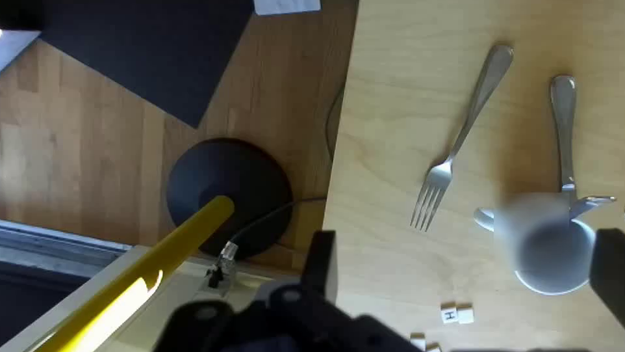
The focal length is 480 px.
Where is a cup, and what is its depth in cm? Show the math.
Location: (546, 242)
Endpoints: (515, 200), (580, 287)
Size in the image = √((580 - 515)² + (287 - 200)²) = 109 px
Actual size ≈ 10.9 cm
Distance = focal length · actual size / size in the image = 480 · 10.9 / 109 = 48.0 cm
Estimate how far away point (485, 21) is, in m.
0.475
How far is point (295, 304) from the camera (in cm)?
11.2
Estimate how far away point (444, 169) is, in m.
0.522
